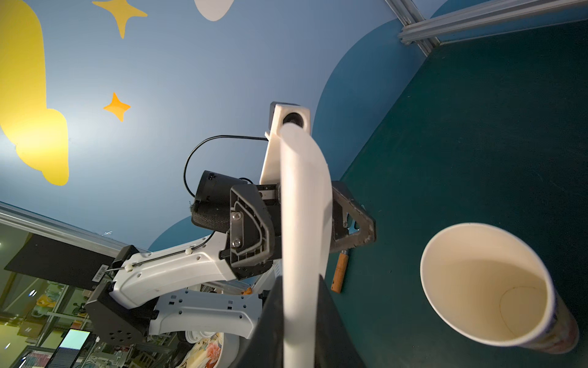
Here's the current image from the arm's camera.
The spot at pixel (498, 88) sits 41 cm from the camera.
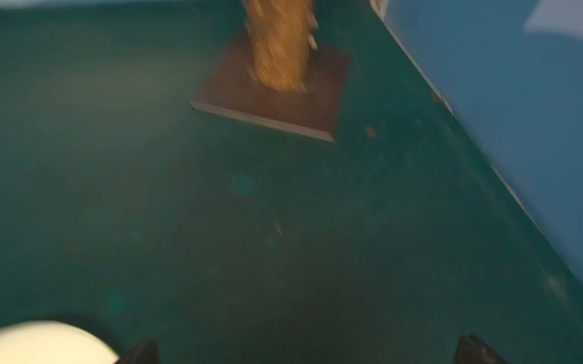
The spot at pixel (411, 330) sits 23 cm from the camera.
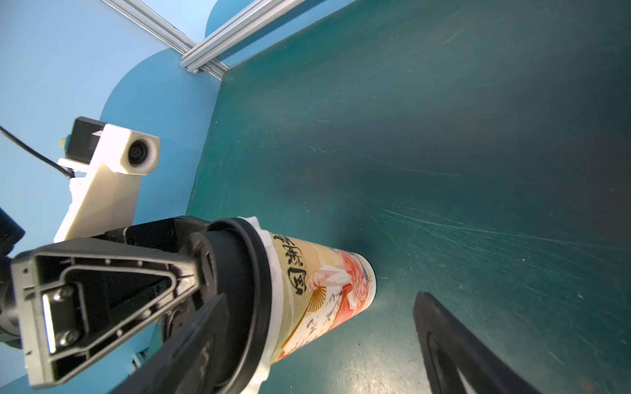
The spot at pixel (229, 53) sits 58 cm from the camera.
